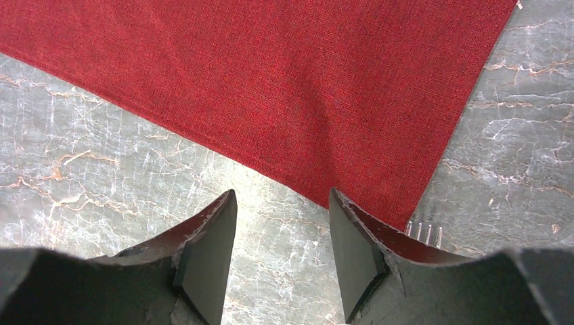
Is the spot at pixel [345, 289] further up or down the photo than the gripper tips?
down
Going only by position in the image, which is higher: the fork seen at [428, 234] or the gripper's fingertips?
the gripper's fingertips
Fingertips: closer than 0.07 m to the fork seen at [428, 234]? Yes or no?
no
